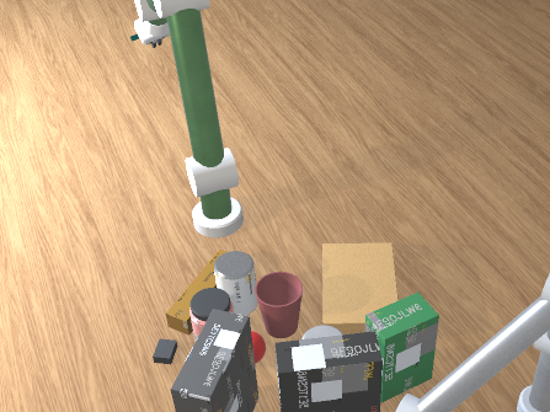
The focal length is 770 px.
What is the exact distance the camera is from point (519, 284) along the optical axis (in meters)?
1.486

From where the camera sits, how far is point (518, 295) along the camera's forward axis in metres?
1.464

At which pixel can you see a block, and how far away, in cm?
(165, 351), 139.4 cm

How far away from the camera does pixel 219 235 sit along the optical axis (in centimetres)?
163.2

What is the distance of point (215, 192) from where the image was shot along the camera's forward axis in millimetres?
1586

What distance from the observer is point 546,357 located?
1.149m

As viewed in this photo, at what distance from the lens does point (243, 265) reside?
1.417 m

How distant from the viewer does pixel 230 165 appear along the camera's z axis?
5.115ft

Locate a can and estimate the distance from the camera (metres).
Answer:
[238, 279], 1.398 metres

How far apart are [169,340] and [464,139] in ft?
2.933

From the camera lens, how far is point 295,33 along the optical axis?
7.616 ft

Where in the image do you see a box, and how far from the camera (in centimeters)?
[357,283], 143.6 centimeters

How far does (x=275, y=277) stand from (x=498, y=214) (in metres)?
0.550

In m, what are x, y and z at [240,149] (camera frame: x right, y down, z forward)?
(-0.084, -0.138, 1.881)

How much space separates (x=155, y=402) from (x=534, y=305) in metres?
0.661

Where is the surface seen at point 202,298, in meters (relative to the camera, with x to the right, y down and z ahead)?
(-0.129, 0.164, 1.375)
